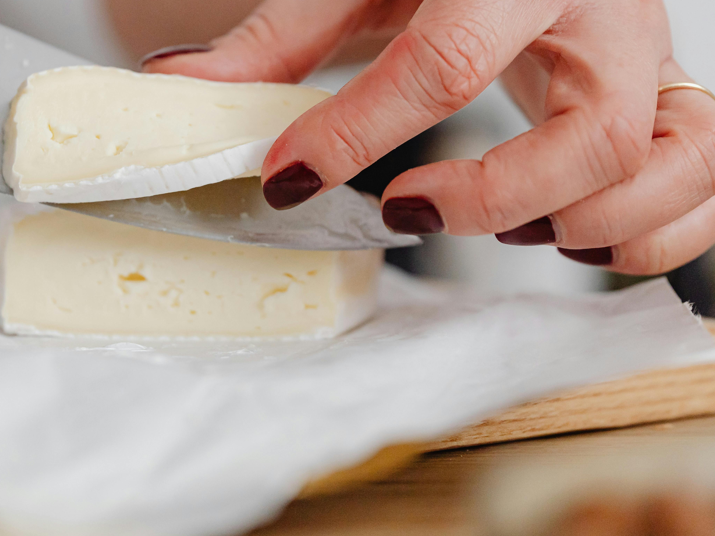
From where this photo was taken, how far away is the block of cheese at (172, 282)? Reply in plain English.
Close to 0.217 metres.

